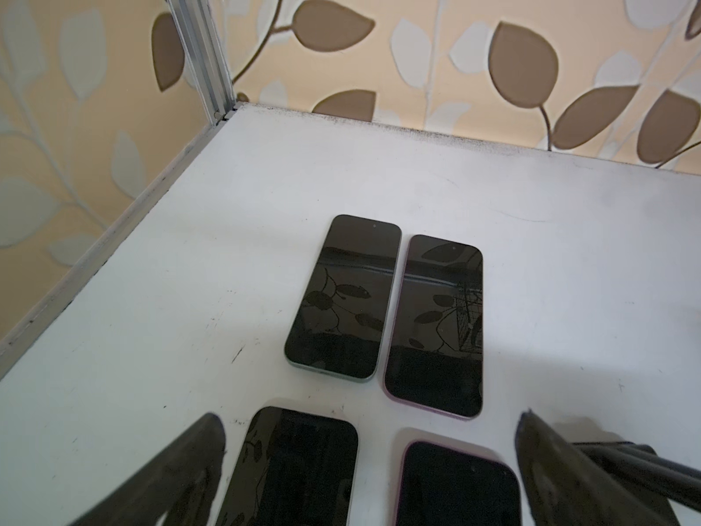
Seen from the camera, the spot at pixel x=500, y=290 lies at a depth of 10.3 inches.
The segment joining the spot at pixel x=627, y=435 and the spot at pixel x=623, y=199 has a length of 10.9 inches.
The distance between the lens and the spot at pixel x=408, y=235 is 11.8 inches.
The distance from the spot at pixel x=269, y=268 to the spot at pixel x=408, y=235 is 5.5 inches.
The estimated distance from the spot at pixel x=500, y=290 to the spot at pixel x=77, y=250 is 16.8 inches.
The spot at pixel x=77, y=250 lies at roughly 12.8 inches from the camera.
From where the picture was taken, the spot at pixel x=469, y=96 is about 15.7 inches away.
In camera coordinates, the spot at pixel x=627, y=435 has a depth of 7.5 inches.
